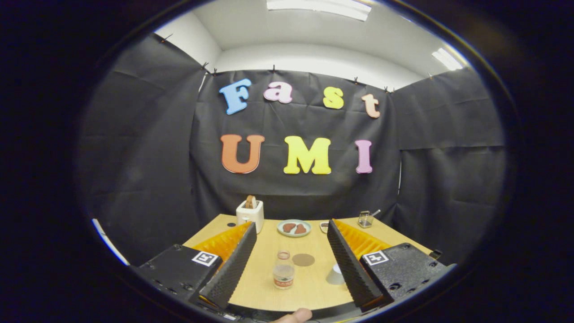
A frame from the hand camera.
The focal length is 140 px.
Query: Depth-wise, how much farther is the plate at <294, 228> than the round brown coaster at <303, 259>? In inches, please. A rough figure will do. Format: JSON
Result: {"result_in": 13}
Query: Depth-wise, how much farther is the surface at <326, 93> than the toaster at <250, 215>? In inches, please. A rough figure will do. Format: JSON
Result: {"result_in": 13}
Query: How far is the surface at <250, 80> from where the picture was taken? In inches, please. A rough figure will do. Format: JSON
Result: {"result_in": 40}
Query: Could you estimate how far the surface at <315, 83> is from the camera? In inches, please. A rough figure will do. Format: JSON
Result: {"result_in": 41}
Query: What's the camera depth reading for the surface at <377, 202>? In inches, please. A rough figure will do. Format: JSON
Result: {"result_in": 41}
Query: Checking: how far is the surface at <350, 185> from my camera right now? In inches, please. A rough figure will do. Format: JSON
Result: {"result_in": 41}
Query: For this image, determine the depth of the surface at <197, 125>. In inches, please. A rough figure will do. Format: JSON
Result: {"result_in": 37}
